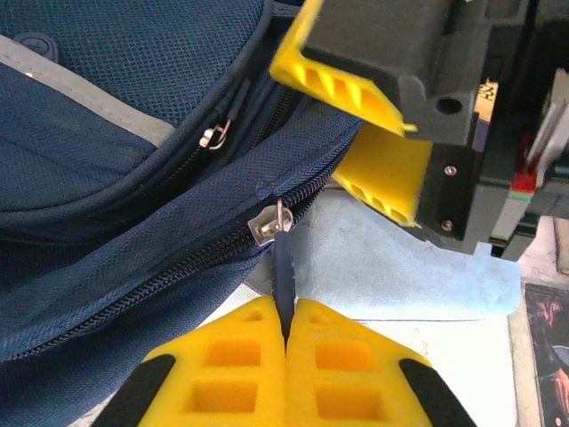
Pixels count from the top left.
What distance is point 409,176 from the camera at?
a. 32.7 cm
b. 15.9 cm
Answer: b. 15.9 cm
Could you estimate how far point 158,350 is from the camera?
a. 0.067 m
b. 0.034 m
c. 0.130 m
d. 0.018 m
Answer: a. 0.067 m
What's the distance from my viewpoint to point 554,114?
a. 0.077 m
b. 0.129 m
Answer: a. 0.077 m
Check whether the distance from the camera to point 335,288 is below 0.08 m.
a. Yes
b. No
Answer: b. No
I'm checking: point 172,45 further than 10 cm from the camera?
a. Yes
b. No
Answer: a. Yes
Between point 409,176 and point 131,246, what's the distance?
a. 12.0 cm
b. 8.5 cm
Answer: a. 12.0 cm
